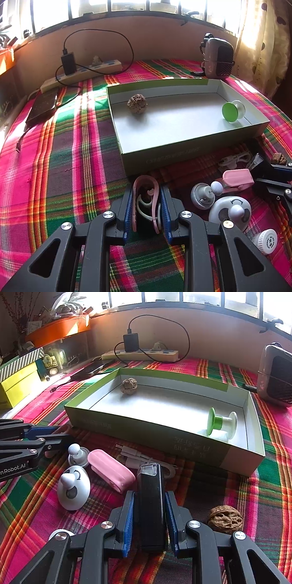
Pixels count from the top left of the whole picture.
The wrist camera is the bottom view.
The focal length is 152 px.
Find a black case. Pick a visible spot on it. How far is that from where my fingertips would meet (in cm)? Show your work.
Where the fingertips would meet: at (149, 499), depth: about 12.9 cm
Black case: at (151, 506), depth: about 10.0 cm
Ahead = object depth - fingertip depth = 10.0 - 12.9 = -2.9 cm
Right of the fingertips: about 0.1 cm
Down from the fingertips: about -0.3 cm
Straight-line distance = sqrt(ahead^2 + right^2 + down^2) = sqrt((-2.9)^2 + 0.1^2 + (-0.3)^2) = 2.9 cm
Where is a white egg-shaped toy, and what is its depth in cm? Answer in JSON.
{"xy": [74, 488], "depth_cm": 11.6}
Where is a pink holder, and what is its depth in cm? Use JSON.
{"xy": [110, 471], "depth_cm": 12.5}
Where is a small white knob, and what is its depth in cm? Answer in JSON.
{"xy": [76, 451], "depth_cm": 13.1}
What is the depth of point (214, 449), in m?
0.131
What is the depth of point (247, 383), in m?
0.305
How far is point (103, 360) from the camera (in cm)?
42.2
